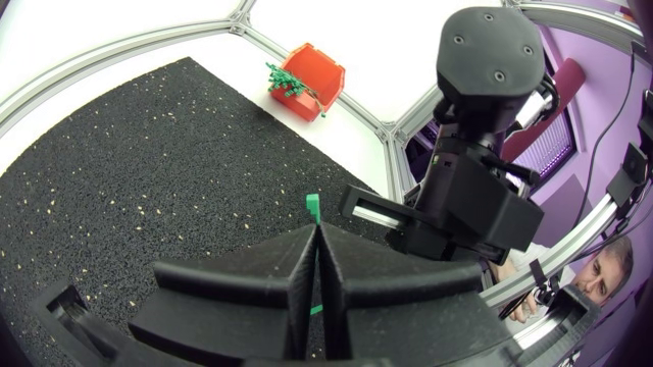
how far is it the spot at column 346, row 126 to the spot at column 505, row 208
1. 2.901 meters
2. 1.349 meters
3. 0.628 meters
3

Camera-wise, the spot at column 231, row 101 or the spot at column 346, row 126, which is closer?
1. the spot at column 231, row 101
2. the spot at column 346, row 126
1

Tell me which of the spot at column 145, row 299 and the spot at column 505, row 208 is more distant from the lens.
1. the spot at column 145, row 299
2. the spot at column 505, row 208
1

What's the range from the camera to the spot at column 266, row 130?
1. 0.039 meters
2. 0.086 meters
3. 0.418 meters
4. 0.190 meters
3

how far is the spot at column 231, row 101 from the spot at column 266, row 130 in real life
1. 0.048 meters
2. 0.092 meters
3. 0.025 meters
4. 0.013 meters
2

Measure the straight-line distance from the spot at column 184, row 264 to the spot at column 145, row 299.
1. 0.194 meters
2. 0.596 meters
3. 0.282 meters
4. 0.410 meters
1

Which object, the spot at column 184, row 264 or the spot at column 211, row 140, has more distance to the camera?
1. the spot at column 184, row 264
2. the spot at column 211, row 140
2

